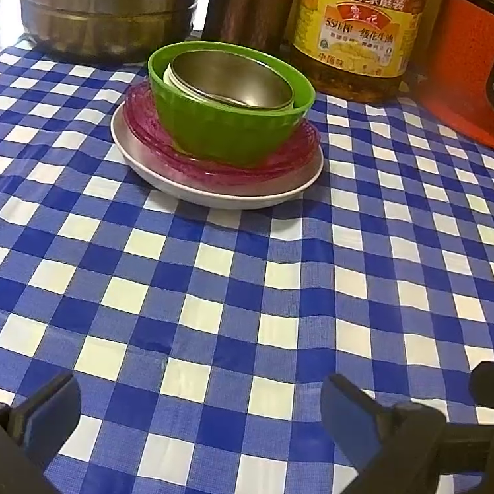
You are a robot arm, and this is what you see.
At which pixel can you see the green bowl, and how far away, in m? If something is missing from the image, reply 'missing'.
column 228, row 109, 0.36 m
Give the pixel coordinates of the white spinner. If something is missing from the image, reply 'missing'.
missing
